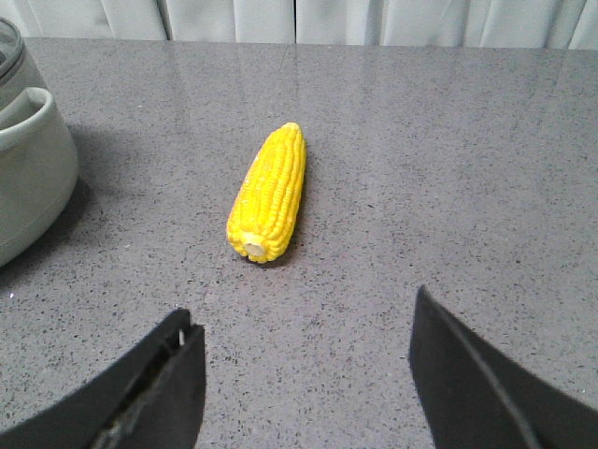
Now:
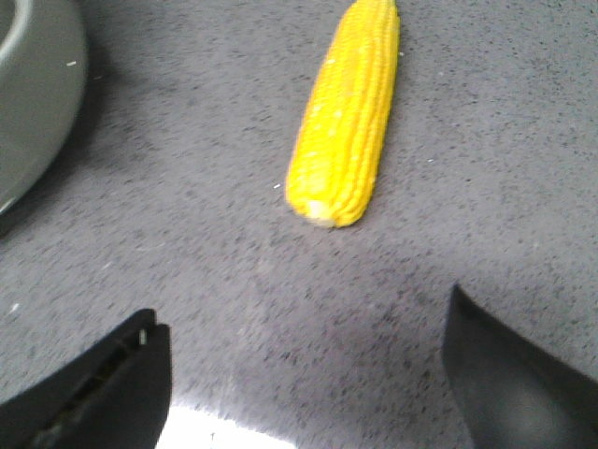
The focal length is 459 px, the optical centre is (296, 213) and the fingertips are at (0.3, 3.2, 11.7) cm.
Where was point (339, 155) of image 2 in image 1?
[264, 199]
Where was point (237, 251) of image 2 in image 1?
[188, 289]
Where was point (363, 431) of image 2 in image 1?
[298, 408]
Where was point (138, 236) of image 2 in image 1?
[105, 286]
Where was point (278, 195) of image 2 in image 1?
[223, 251]
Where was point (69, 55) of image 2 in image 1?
[67, 158]
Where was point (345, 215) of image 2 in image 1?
[272, 244]
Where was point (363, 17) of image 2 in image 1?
[278, 136]
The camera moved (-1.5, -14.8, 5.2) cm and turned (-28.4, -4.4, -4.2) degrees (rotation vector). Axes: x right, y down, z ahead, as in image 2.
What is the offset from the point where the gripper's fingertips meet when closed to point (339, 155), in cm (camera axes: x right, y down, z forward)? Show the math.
Match in image 1: (264, 199)
Lens distortion: small
With the camera's turn undone = (264, 199) rotated by (28.4, 4.4, 4.2) degrees = (308, -55)
Shift in y = -55 - 155 = -210 px
Pixels from centre = -55 - 213 = -268 px
Depth = (focal length · move down - pixels from centre · move ahead) / shift = (459 · (-14.8) - (-268) · 5.2) / (-210) = (-6793.2 - (-1393.6)) / (-210) = -5399.6 / (-210) = 25.7 cm
Right of the camera = (x - centre x) · depth / focal length = (339 - 296) · 25.7 / 459 = 2.4 cm
Down from the camera = (y - centre y) · depth / focal length = (155 - 213) · 25.7 / 459 = -3.2 cm
From the fingertips = (right, down, depth) - fingertips = (2.4, -3.2, 25.7) - (0.3, 3.2, 11.7) = (2.1, -6.4, 14.0) cm
Between the fingers? no
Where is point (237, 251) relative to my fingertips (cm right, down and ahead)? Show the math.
Match in image 1: (188, 289)
Lens distortion: small
With the camera's turn undone = (188, 289) rotated by (28.4, 4.4, 4.2) degrees = (224, 48)
Shift in y = 48 - 251 = -203 px
Pixels from centre = 48 - 213 = -165 px
Depth = (focal length · move down - pixels from centre · move ahead) / shift = (459 · (-14.8) - (-165) · 5.2) / (-203) = (-6793.2 - (-858)) / (-203) = -5935.2 / (-203) = 29.2 cm
Right of the camera = (x - centre x) · depth / focal length = (237 - 296) · 29.2 / 459 = -3.8 cm
Down from the camera = (y - centre y) · depth / focal length = (251 - 213) · 29.2 / 459 = 2.4 cm
From the fingertips = (right, down, depth) - fingertips = (-3.8, 2.4, 29.2) - (0.3, 3.2, 11.7) = (-4.1, -0.8, 17.5) cm
Between the fingers? no
